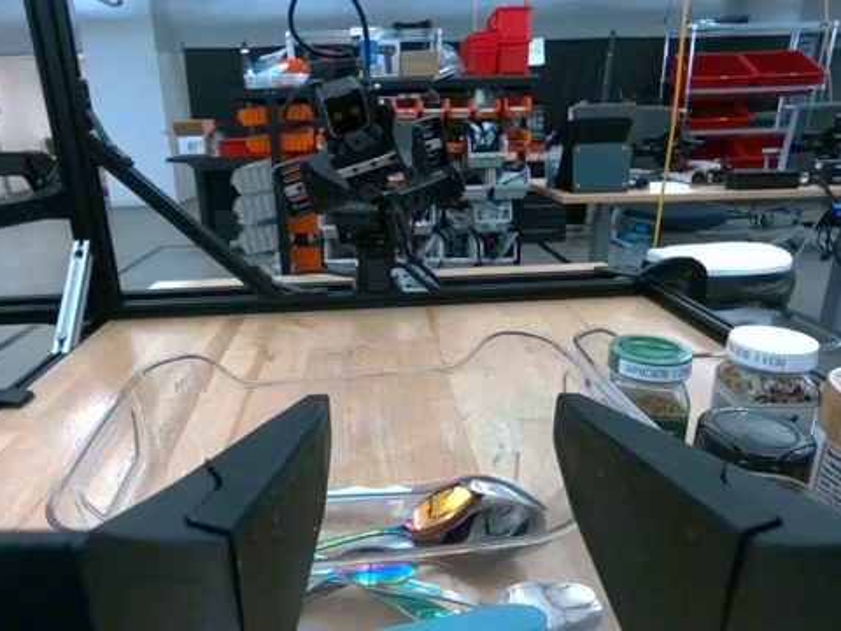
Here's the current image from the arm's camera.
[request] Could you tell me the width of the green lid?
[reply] Approx. 4.9 centimeters
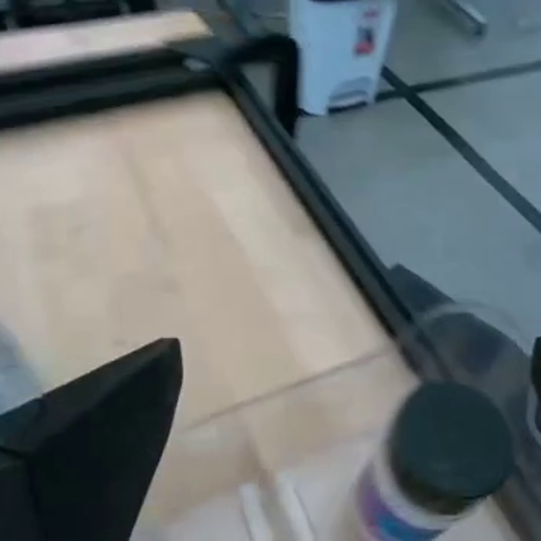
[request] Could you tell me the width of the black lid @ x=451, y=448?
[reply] Approx. 4.8 centimeters
